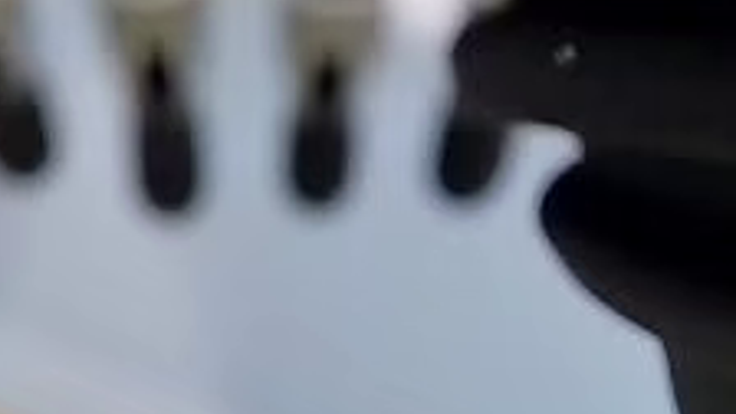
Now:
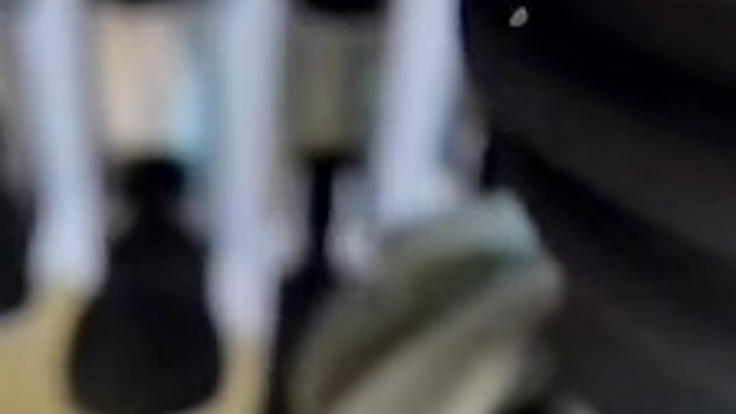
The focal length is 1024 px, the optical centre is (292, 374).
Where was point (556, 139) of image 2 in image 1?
on the gripper
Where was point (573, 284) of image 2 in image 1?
on the gripper
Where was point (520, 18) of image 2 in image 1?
on the gripper
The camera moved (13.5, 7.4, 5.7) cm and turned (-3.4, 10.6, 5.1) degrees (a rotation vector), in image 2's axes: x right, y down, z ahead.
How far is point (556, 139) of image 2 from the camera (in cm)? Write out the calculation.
Match in image 1: it moves with the camera, so can't triangulate
Depth by eye ≈ 7.5 cm
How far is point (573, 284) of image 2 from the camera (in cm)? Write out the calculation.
Match in image 1: it moves with the camera, so can't triangulate
Depth by eye ≈ 8.6 cm
